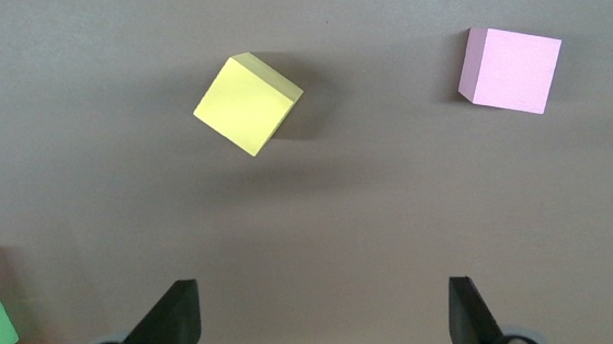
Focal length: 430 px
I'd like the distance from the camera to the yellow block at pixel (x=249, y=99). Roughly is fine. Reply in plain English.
Looks like 35 centimeters.
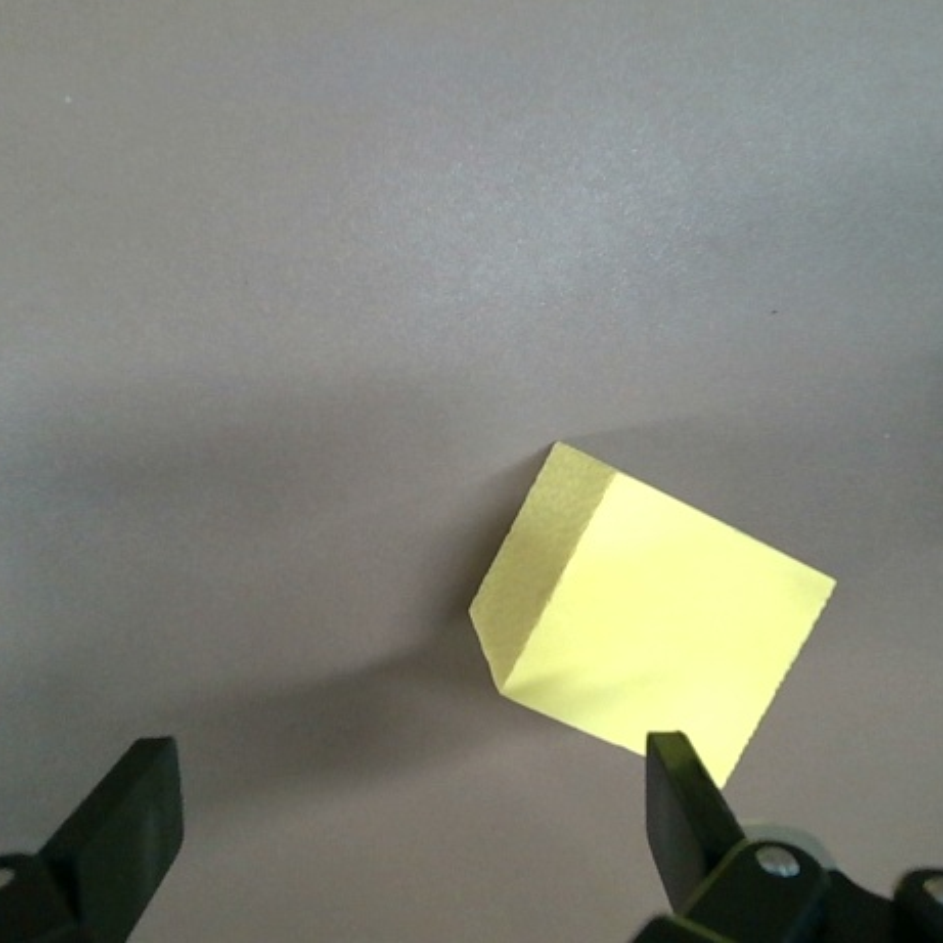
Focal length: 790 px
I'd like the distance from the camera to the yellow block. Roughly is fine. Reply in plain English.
Looks like 19 centimeters.
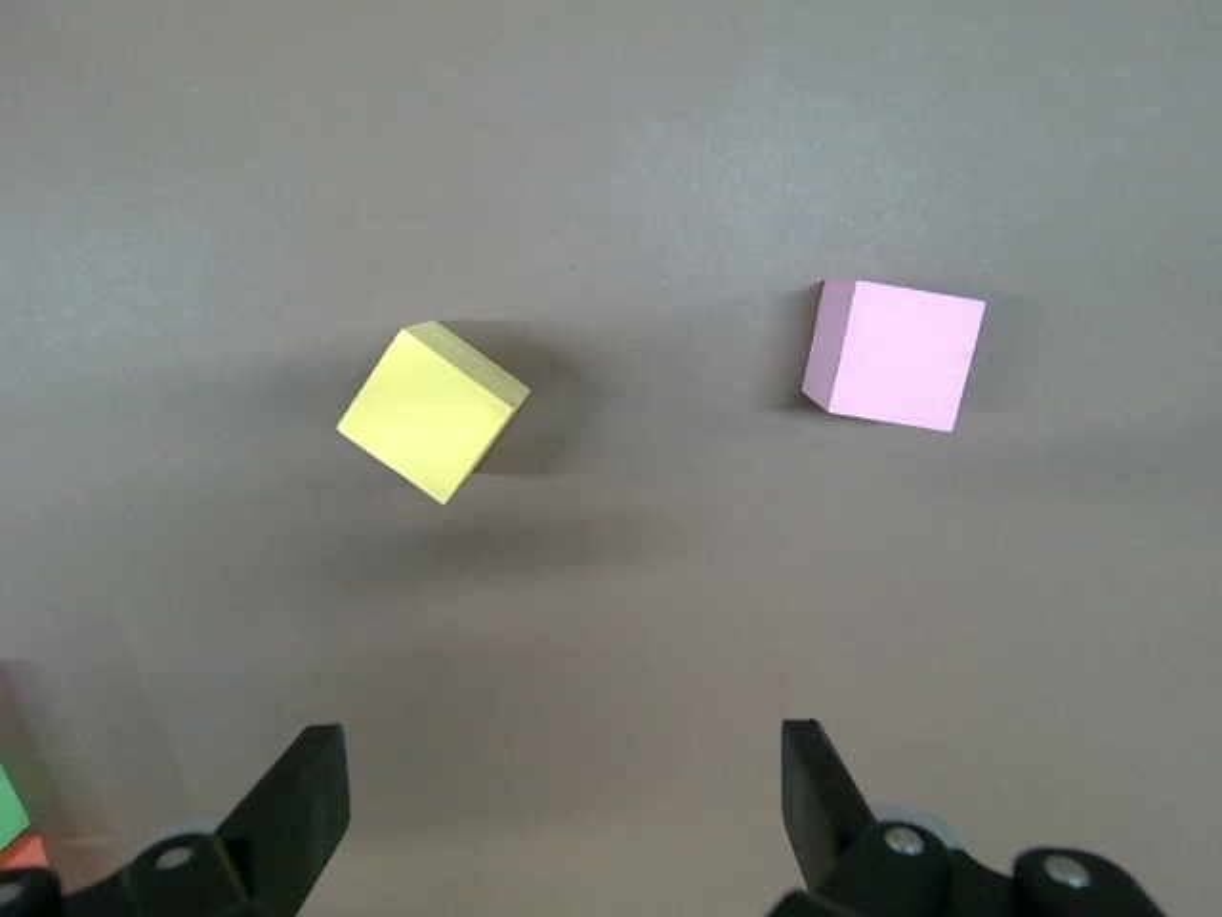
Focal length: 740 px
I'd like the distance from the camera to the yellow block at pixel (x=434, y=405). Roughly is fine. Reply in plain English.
Looks like 35 centimeters.
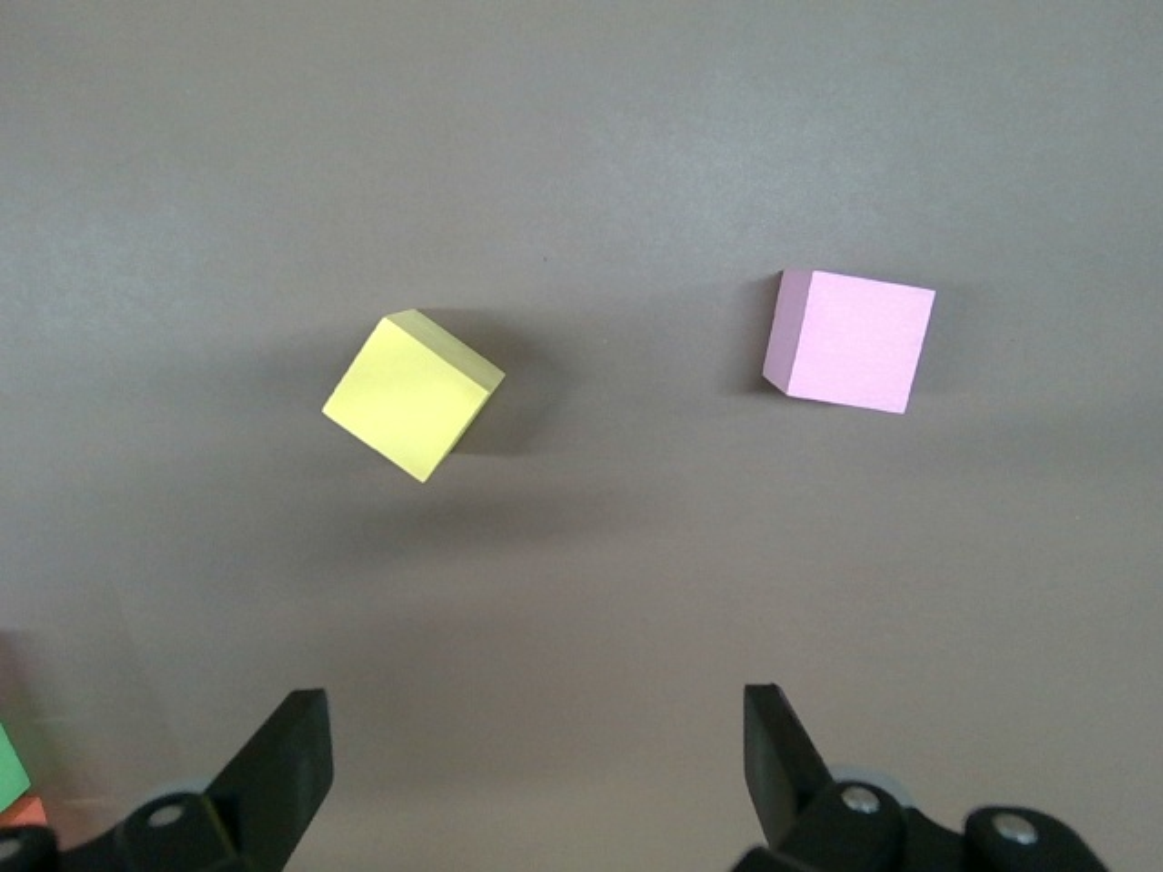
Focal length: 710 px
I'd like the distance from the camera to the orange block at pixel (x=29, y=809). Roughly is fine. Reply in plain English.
Looks like 49 centimeters.
